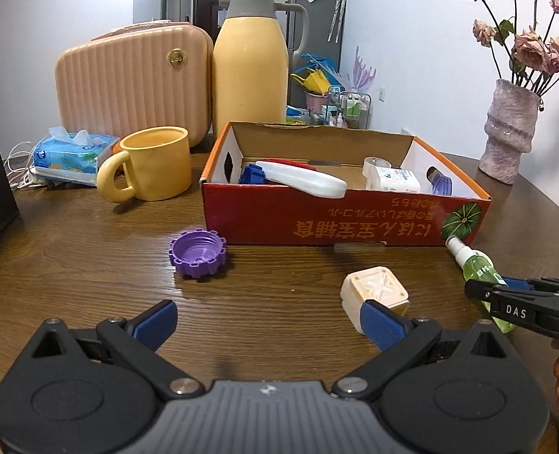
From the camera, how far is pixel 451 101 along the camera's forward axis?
1.009 meters

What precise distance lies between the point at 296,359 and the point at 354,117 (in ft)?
6.499

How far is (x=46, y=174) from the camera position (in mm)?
354

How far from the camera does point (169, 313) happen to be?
12.1cm

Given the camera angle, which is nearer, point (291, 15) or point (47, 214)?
point (47, 214)

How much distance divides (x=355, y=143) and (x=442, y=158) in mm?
152

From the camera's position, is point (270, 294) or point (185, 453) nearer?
point (185, 453)

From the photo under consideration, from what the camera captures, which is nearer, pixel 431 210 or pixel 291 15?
pixel 431 210

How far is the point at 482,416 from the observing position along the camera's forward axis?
4.0 centimetres

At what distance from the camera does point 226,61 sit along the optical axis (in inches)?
16.54

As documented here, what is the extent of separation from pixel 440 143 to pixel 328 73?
4.965 feet

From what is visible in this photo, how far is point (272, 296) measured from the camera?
0.242 m

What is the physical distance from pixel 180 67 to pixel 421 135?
4.204 feet

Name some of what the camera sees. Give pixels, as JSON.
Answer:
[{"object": "plug cube", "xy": [375, 294]}, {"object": "purple cap", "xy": [198, 254]}]

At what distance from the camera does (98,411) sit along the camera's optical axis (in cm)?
4.2

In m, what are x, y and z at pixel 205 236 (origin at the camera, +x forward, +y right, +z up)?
(0.277, -0.073, -0.009)

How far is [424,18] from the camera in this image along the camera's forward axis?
106.3 centimetres

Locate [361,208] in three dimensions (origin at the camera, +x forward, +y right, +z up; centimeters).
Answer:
(27.1, 7.9, 1.8)
